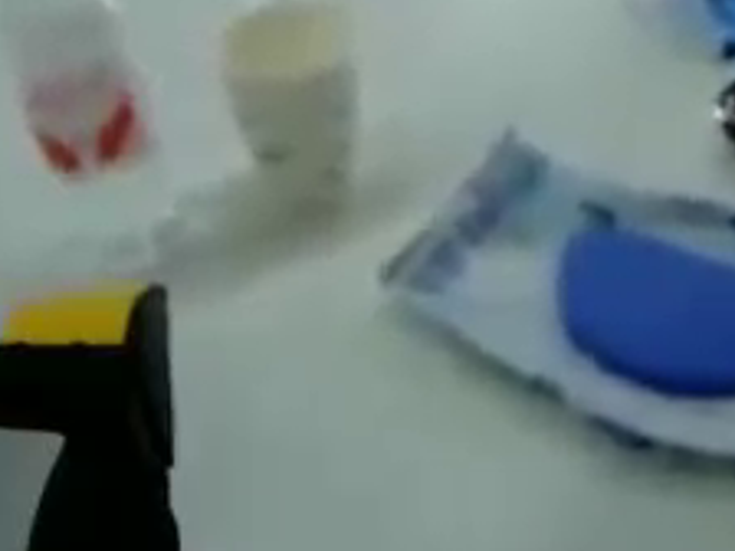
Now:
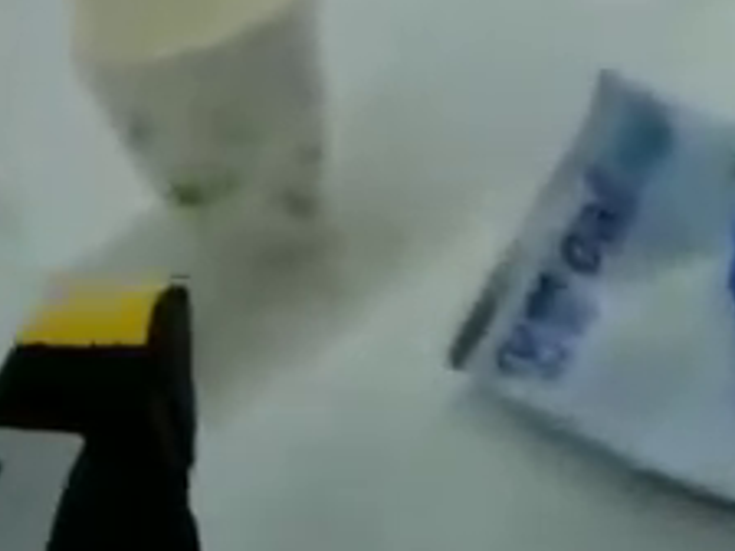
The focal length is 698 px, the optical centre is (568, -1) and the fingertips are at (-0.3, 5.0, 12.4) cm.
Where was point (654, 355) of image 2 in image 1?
[500, 300]
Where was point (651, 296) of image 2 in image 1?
[505, 266]
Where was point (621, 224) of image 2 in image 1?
[493, 223]
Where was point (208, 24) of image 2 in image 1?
[291, 66]
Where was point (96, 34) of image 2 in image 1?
[234, 65]
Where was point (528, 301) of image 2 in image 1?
[431, 254]
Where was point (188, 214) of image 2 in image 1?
[268, 168]
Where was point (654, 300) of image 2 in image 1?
[506, 269]
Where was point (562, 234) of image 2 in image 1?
[458, 221]
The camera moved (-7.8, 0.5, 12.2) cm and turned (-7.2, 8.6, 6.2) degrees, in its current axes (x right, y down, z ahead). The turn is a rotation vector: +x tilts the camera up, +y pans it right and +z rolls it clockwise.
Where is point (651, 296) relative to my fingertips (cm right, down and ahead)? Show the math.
In image 1: (505, 266)
Lens distortion: large, but it has little effect on this depth
With the camera's turn undone = (505, 266) rotated by (7.2, -8.6, -6.2) degrees = (426, 185)
Disparity in x = 426 - 651 = -225 px
Pixels from centre = 426 - 568 = -142 px
Depth = (focal length × move right - pixels from centre × move ahead) / disparity = (698 × (-7.8) - (-142) × 12.2) / (-225) = (-5444.4 - (-1732.4)) / (-225) = -3712 / (-225) = 16.5 cm
Right of the camera ≈ 2.1 cm
Down from the camera ≈ 7.6 cm
From the fingertips = (right, down, depth) - fingertips = (2.1, 7.6, 16.5) - (-0.3, 5.0, 12.4) = (2.4, 2.6, 4.1) cm
Between the fingers? no
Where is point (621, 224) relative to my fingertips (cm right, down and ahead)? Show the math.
In image 1: (493, 223)
Lens distortion: small
With the camera's turn undone = (493, 223) rotated by (7.2, -8.6, -6.2) degrees = (409, 146)
Disparity in x = 409 - 621 = -212 px
Pixels from centre = 409 - 568 = -159 px
Depth = (focal length × move right - pixels from centre × move ahead) / disparity = (698 × (-7.8) - (-159) × 12.2) / (-212) = (-5444.4 - (-1939.8)) / (-212) = -3504.6 / (-212) = 16.5 cm
Right of the camera ≈ 1.3 cm
Down from the camera ≈ 5.5 cm
From the fingertips = (right, down, depth) - fingertips = (1.3, 5.5, 16.5) - (-0.3, 5.0, 12.4) = (1.6, 0.5, 4.1) cm
Between the fingers? no
